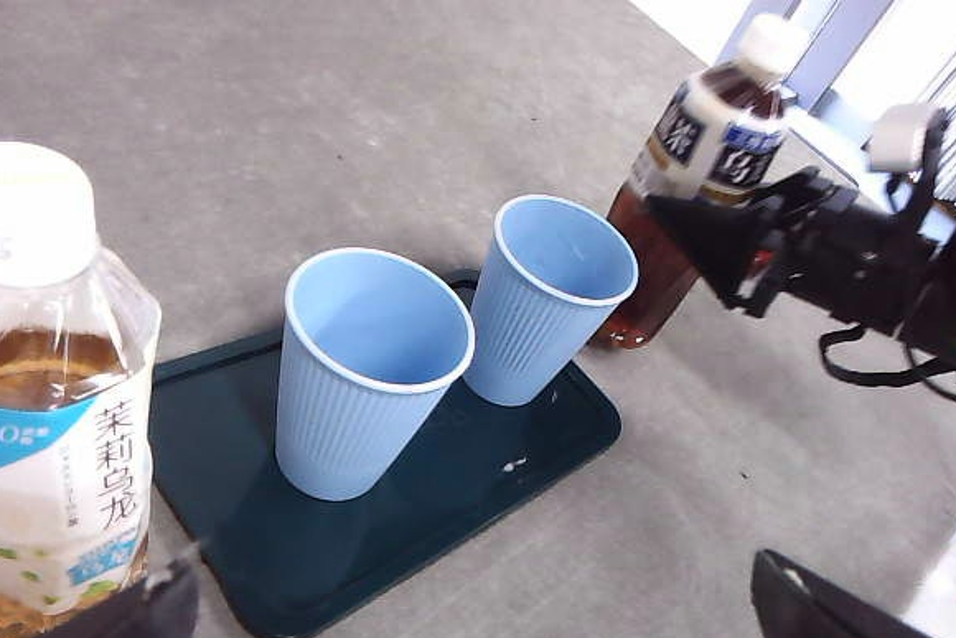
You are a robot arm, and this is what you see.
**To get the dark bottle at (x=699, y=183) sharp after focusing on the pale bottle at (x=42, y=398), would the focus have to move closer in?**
no

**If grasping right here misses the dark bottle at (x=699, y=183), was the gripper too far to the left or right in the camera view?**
left

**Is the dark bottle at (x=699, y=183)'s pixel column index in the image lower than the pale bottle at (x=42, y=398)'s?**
no

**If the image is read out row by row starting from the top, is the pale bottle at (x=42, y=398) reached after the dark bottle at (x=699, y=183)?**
yes

